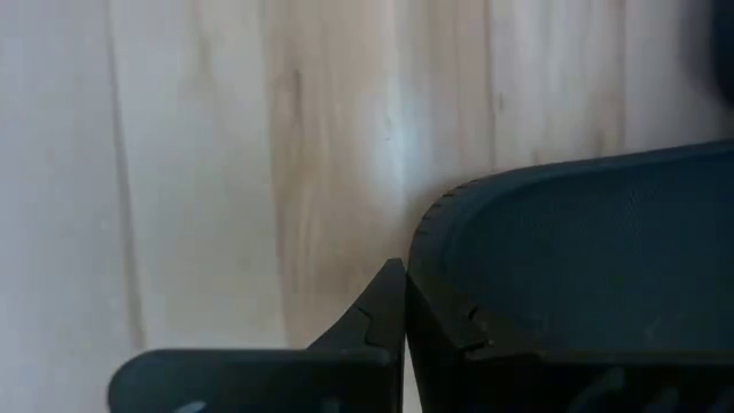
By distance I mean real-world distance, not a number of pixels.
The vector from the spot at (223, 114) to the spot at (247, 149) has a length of 1.3 cm.
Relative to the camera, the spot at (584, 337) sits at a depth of 14.2 cm.
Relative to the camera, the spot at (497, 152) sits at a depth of 13.5 cm.
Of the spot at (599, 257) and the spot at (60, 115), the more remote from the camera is the spot at (599, 257).
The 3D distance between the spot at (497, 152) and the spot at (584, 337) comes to 7.9 cm.
